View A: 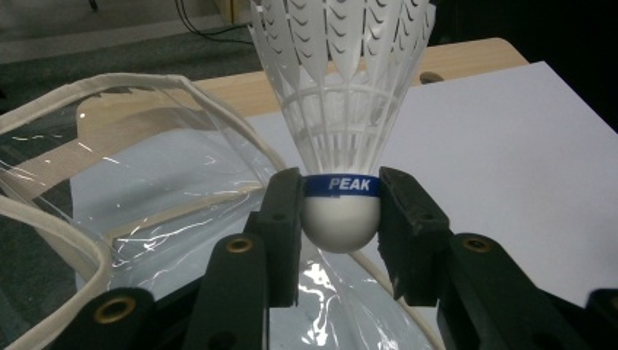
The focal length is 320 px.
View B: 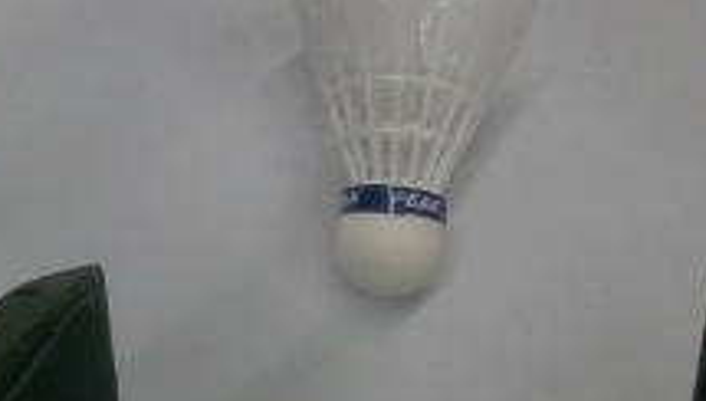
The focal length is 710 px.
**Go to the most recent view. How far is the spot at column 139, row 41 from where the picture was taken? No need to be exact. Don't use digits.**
twenty centimetres

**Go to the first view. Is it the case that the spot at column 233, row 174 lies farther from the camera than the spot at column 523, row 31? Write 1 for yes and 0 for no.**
0

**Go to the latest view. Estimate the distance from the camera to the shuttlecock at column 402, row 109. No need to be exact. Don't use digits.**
sixteen centimetres

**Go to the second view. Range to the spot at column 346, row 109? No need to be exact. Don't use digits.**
seventeen centimetres

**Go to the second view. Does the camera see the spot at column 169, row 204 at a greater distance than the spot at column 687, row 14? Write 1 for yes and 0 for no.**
0

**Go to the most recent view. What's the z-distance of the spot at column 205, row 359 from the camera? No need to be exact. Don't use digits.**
sixteen centimetres

